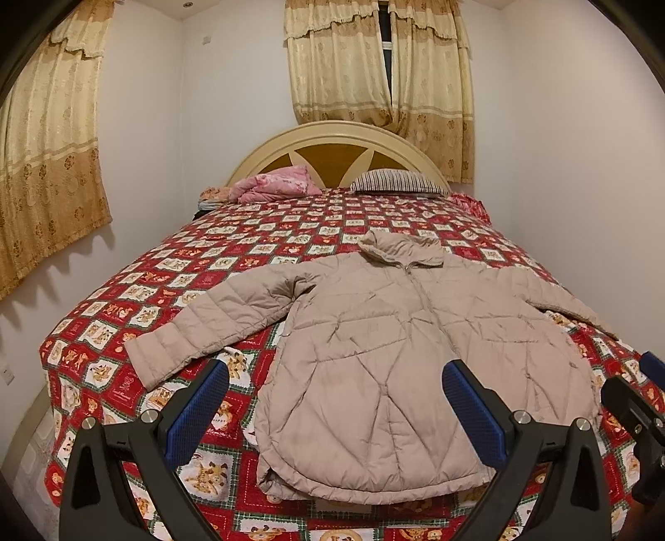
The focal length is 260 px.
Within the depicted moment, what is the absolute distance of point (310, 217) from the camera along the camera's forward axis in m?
1.128

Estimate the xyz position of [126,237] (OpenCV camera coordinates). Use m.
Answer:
(-1.529, -0.358, 1.397)

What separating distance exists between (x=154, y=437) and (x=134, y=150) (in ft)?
7.295

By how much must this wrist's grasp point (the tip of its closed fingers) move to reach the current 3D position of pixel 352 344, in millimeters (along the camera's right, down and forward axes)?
(25, 46, 214)

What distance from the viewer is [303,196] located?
5.029 ft

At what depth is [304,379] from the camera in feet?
0.958

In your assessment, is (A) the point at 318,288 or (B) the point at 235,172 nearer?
(A) the point at 318,288

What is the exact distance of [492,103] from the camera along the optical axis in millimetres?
1420

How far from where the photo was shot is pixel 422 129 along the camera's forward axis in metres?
1.654

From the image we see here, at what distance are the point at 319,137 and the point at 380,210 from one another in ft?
3.179

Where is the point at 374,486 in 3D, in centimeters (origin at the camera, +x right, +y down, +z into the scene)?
(3.9, 19.4, 18.9)

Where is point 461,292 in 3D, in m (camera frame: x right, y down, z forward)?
(0.257, 0.014, 0.472)

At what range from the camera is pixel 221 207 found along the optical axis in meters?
1.505

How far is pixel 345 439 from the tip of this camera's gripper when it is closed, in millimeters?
156

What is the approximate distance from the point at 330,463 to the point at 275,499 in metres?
0.081

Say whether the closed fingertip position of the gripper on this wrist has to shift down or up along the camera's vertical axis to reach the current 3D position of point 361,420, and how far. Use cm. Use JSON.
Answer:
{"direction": "down", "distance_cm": 10.9}

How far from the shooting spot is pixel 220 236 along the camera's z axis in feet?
3.138

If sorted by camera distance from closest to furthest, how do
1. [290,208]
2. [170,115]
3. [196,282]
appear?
1. [196,282]
2. [290,208]
3. [170,115]

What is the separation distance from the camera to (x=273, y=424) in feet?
0.782

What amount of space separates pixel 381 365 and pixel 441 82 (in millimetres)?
2174

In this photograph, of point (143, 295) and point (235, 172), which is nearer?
point (143, 295)

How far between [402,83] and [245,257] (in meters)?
1.821

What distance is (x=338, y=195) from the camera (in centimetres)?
159.3

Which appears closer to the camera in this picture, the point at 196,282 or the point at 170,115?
the point at 196,282

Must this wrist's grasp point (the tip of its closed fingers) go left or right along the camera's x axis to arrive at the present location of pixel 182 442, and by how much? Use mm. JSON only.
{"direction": "left", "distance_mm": 49}

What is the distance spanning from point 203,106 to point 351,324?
238.2 centimetres

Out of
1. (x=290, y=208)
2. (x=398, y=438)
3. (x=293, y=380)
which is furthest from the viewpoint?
(x=290, y=208)
